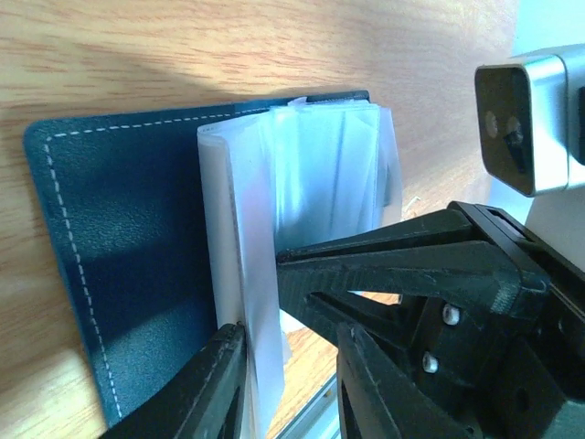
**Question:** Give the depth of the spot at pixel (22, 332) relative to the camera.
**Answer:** roughly 3.3 inches

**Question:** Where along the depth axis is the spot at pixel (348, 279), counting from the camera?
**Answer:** roughly 4.8 inches

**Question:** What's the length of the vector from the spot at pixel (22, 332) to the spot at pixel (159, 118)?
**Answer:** roughly 2.5 inches

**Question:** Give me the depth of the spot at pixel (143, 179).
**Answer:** roughly 3.9 inches

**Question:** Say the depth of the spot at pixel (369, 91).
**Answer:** roughly 7.6 inches

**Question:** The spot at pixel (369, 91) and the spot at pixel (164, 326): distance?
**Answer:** roughly 6.1 inches

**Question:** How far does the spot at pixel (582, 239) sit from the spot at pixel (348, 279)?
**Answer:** roughly 3.0 inches

